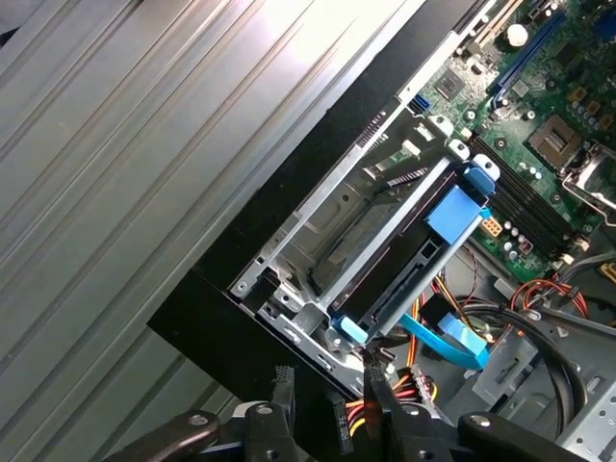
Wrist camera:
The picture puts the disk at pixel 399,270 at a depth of 20.6 cm.
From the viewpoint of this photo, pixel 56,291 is 34.0 cm away.
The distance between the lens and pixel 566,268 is 35.7 cm.
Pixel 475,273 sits 36.3 cm from the camera.
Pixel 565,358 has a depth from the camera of 26.9 cm.
